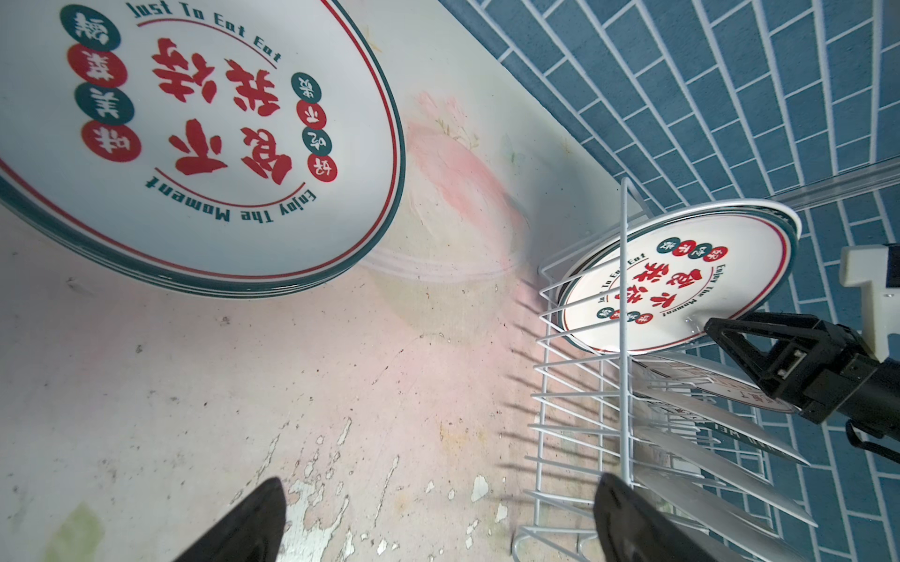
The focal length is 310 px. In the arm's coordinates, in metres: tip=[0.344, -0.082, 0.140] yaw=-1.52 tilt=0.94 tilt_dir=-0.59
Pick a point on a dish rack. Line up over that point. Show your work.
Dish rack: pixel (582, 377)
Spot straight below the gripper: (298, 439)
Offset right in the image ≈ 0.342 m
Offset up in the image ≈ 0.038 m
Image right, in the arm's axes = (cos(yaw), sin(yaw)) = (cos(-1.52), sin(-1.52)) = (0.051, -0.999)
Image up, in the arm's axes = (-sin(yaw), cos(yaw)) = (0.999, 0.051)
Move = offset right × image right + offset up × image up = 0.342 × (0.051, -0.999) + 0.038 × (0.999, 0.051) = (0.055, -0.340) m
Target = tip + move = (0.344, -0.082) + (0.055, -0.340) = (0.399, -0.422) m
Length of the move = √(0.055² + (-0.340)²) = 0.344 m
Lined up before moving (within 0.02 m)? 0.344 ≥ 0.02, so no
